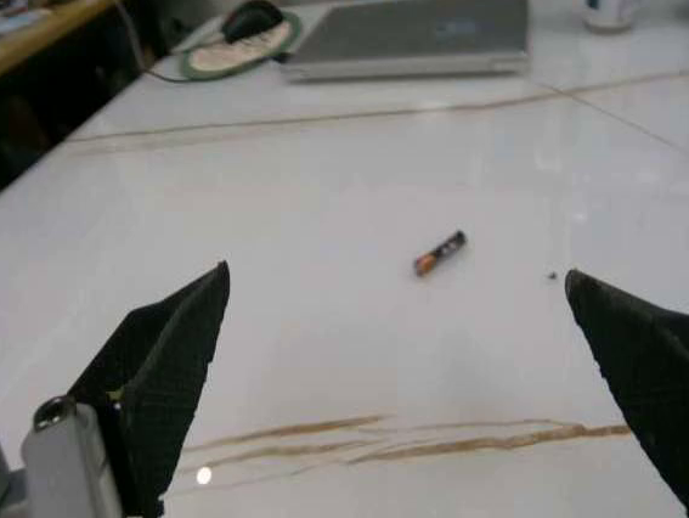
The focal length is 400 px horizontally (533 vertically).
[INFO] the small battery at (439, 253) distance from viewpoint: 28 cm
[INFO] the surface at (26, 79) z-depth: 115 cm
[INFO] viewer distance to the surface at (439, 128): 39 cm
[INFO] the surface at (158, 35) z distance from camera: 158 cm
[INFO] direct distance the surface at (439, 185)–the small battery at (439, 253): 8 cm
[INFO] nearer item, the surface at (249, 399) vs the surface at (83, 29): The surface at (249, 399)
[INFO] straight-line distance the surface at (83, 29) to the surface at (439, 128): 138 cm
